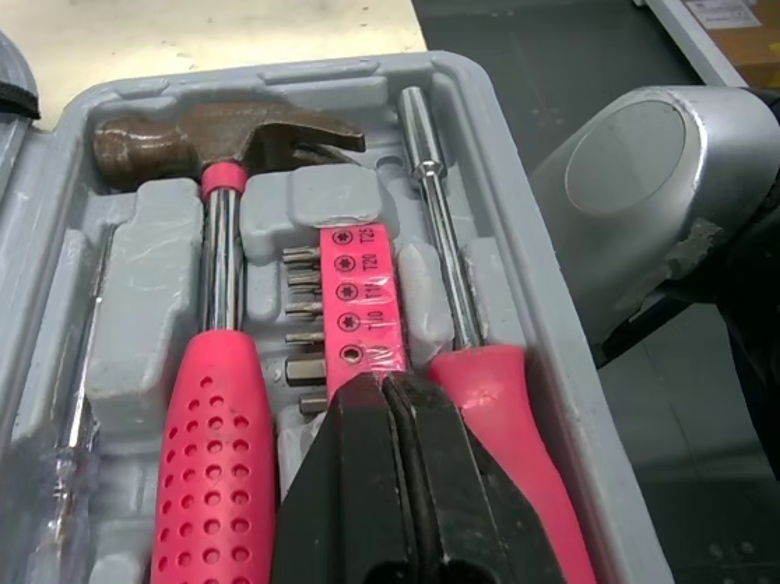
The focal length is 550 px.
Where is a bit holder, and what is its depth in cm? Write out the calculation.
Pixel: (355, 301)
Opposite edges: (323, 314), (397, 306)
Size in the image = √((397 - 323)² + (314 - 306)²) = 74 px
Real size ≈ 1.5 cm
Distance = focal length × real size / size in the image = 550 × 1.5 / 74 = 11.1 cm
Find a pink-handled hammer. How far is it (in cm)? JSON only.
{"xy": [210, 421], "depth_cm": 10.2}
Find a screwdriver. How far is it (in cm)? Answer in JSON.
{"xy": [501, 407], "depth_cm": 9.5}
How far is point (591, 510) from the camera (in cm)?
9.0
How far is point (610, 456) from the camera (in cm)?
9.4
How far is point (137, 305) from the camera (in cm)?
11.9
